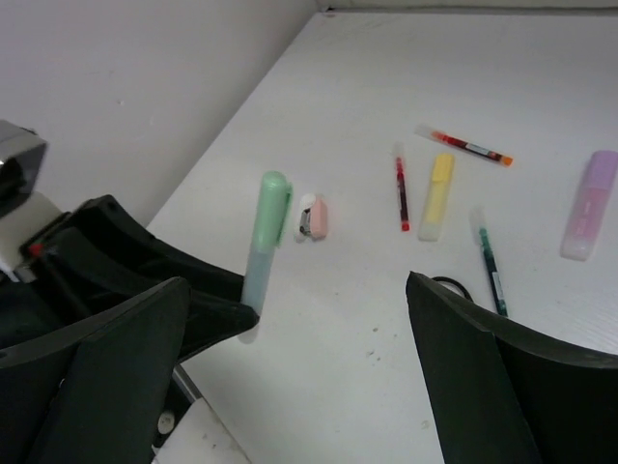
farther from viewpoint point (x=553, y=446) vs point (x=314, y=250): point (x=314, y=250)
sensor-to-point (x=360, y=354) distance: 43 cm
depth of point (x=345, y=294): 48 cm
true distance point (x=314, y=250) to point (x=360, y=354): 16 cm
